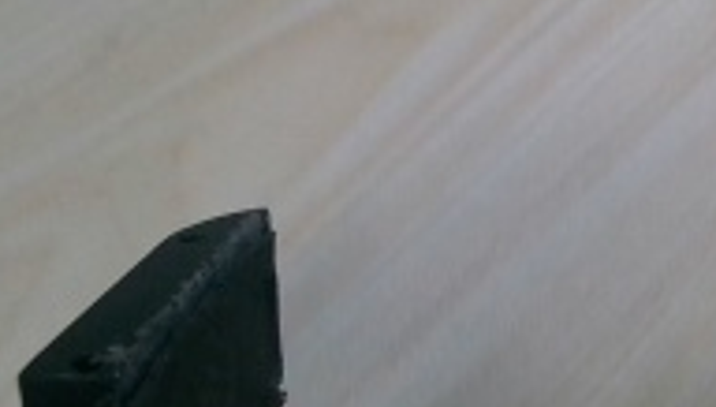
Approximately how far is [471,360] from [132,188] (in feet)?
0.244

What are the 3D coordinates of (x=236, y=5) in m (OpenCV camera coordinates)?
(-0.025, -0.043, 0.184)

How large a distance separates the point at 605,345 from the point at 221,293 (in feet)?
0.232

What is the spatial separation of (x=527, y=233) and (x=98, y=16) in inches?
4.28

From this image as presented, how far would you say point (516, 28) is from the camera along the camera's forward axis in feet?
0.544

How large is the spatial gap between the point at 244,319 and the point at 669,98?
98mm

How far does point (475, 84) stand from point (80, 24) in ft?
0.293

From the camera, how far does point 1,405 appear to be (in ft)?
0.486

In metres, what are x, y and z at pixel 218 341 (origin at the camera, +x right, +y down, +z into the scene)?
(-0.014, 0.014, 0.086)

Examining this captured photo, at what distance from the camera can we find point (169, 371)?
0.249ft

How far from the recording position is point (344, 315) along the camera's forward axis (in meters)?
0.143

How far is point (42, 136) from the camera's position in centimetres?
17.6

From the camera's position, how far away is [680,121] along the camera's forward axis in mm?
147

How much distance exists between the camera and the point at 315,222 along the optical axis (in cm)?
15.3

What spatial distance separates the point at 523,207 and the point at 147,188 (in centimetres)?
7.2

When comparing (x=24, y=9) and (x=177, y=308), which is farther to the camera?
(x=24, y=9)

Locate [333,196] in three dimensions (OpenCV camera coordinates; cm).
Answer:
(-0.4, -0.1, 15.5)

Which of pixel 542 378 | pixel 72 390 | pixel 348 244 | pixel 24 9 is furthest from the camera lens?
pixel 24 9

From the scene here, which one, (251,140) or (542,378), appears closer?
(542,378)

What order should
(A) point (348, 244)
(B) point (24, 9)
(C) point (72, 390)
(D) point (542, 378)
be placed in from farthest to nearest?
(B) point (24, 9), (A) point (348, 244), (D) point (542, 378), (C) point (72, 390)

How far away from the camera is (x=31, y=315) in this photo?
0.512 feet

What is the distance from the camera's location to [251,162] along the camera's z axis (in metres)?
0.163
